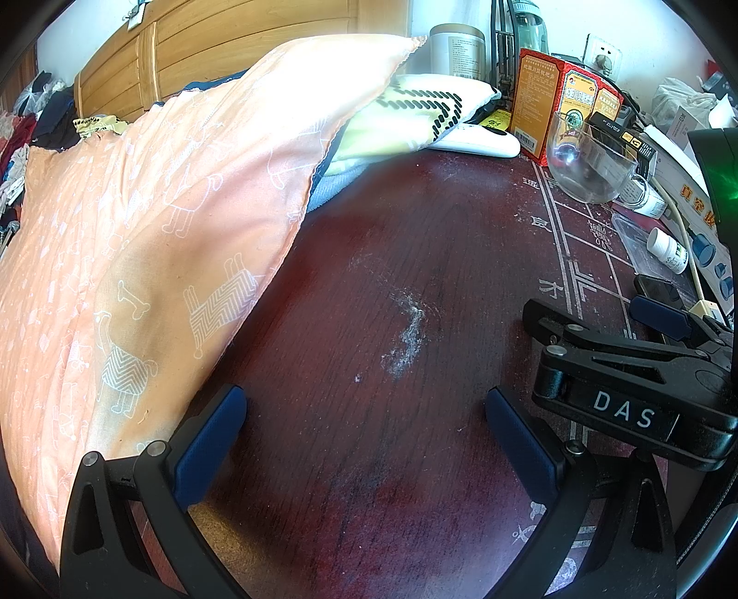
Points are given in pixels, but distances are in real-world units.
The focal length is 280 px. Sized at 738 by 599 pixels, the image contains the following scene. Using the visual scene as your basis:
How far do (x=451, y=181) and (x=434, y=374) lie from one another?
0.153m

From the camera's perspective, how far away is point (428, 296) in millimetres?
134

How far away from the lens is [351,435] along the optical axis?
9.7 cm

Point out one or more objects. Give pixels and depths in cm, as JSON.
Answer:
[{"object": "bare dark-red table", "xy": [369, 286], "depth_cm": 13.7}]

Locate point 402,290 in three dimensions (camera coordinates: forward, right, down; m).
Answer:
(0.135, 0.017, -0.008)

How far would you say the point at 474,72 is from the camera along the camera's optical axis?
0.790ft

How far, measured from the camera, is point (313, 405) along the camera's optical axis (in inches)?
4.08

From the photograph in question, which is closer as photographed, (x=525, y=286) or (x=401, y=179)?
(x=525, y=286)

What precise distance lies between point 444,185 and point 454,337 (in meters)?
0.126

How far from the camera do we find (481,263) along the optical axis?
5.78 inches

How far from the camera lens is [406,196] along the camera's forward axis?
180 millimetres

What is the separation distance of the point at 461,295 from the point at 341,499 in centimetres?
10.4

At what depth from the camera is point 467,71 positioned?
24.1cm

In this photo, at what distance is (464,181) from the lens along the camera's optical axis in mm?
197

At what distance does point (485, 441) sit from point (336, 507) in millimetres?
60

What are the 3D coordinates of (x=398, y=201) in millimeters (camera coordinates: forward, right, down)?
(177, 21, -69)

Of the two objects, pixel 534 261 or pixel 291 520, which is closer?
pixel 291 520

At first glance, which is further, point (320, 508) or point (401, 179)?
point (401, 179)
